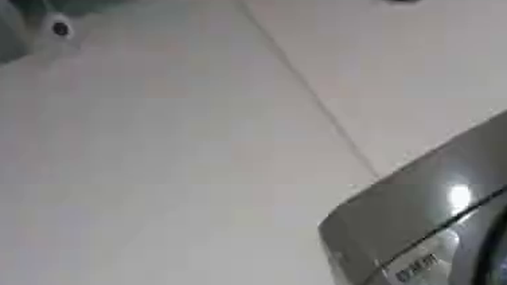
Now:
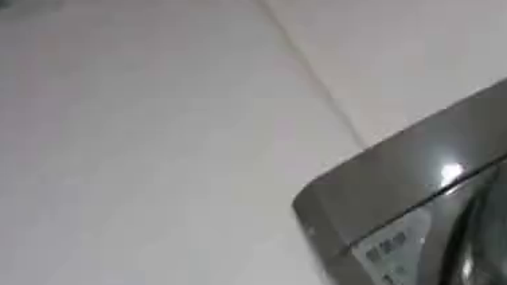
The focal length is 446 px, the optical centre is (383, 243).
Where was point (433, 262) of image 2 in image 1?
[463, 281]
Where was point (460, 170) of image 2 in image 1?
[483, 190]
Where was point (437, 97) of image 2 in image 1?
[445, 125]
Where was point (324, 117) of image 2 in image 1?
[335, 148]
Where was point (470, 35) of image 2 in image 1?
[473, 65]
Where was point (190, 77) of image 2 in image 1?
[204, 114]
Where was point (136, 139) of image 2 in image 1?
[152, 175]
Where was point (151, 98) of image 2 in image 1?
[166, 136]
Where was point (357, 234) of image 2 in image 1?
[386, 256]
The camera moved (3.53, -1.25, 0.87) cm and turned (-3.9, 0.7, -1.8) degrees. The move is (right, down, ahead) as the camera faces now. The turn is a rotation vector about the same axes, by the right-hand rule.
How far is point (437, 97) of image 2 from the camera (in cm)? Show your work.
In image 1: (445, 125)
Lens distortion: small
With the camera's turn undone = (445, 125) rotated by (3.9, -0.7, 1.8) degrees = (445, 94)
Parallax in x = 445 − 437 = 8 px, too small to triangulate
Estimated depth ≈ 191.2 cm
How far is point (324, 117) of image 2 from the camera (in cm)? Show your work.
In image 1: (335, 148)
Lens distortion: small
With the camera's turn undone = (335, 148) rotated by (3.9, -0.7, 1.8) degrees = (332, 114)
Parallax in x = 332 − 324 = 8 px, too small to triangulate
Estimated depth ≈ 187.9 cm
